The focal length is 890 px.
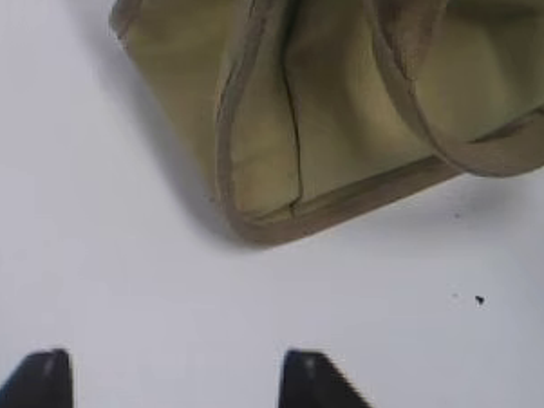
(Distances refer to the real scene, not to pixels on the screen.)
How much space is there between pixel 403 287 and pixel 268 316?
0.207 feet

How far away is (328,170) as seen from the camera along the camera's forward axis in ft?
1.301

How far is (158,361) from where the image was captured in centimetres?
36.9

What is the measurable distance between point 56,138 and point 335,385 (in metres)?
0.347

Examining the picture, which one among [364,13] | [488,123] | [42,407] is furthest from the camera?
[488,123]

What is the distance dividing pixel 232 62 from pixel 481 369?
166 millimetres

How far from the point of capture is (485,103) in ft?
1.414

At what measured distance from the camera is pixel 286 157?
385mm

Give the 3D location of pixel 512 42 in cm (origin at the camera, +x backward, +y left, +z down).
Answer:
(-43.1, -11.0, -7.5)

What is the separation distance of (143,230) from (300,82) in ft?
0.329

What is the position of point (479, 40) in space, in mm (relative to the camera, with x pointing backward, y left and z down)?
(-423, -94, -75)

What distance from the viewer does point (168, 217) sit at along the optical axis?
1.352ft

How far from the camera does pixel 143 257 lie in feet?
1.306

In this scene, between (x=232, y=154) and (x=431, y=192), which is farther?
(x=431, y=192)

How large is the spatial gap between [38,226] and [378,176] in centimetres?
15.8

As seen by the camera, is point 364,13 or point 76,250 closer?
point 364,13

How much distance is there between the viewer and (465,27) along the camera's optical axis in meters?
0.415

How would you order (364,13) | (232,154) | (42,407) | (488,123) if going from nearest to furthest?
1. (42,407)
2. (364,13)
3. (232,154)
4. (488,123)

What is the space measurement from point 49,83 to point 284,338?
184mm

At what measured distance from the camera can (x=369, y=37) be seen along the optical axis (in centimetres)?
36.4

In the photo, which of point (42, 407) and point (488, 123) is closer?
point (42, 407)

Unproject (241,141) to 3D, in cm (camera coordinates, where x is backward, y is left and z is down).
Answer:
(-37.1, 1.3, -2.6)

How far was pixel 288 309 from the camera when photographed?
392 millimetres
